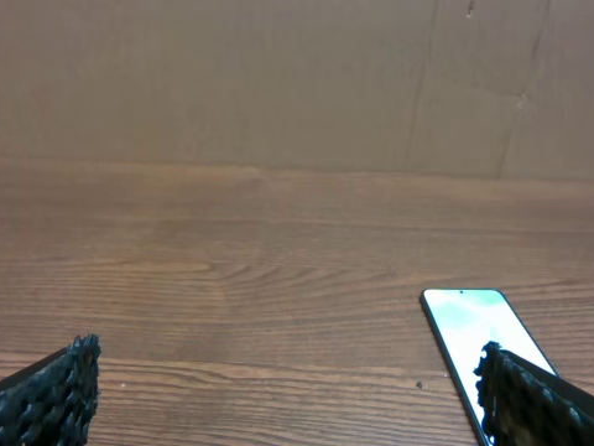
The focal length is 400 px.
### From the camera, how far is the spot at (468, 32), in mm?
roughly 529 mm

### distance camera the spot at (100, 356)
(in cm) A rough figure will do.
roughly 30 cm

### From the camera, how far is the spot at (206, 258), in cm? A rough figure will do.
roughly 41 cm

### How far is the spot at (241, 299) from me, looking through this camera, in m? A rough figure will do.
roughly 0.36 m

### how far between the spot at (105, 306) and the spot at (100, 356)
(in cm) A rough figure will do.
roughly 6 cm

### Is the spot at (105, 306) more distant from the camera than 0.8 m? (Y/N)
N

